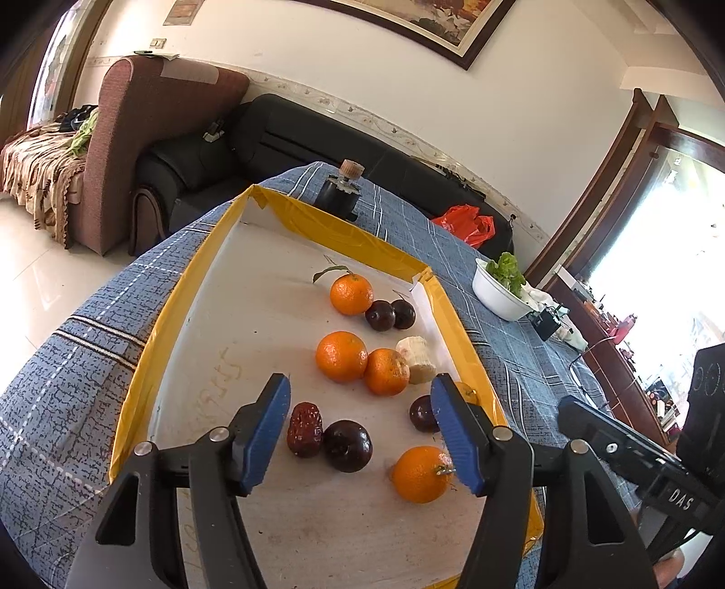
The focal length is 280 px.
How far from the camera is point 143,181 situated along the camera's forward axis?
84.4 centimetres

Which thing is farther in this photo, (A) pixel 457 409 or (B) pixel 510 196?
(B) pixel 510 196

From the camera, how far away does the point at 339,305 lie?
231 millimetres

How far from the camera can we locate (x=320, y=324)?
21.8cm

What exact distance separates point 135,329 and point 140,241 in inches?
51.85

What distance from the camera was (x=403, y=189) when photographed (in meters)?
1.45

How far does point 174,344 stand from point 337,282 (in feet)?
0.46

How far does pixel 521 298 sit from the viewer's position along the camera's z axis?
0.48 meters

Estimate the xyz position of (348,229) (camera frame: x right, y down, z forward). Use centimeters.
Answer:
(-1.4, -8.2, 29.7)

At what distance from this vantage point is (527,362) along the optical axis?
1.295ft

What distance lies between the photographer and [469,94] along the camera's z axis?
1.27 metres

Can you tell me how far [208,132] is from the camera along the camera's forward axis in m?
1.09

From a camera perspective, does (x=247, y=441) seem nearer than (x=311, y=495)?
Yes

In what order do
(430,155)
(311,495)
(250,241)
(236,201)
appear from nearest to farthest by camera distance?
(311,495), (236,201), (250,241), (430,155)

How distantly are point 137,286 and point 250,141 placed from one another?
1490 millimetres

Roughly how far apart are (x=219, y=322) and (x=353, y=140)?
1497 millimetres

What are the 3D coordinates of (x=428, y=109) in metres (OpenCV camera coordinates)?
(0.411, -1.194, 1.360)

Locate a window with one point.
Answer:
[670, 253]
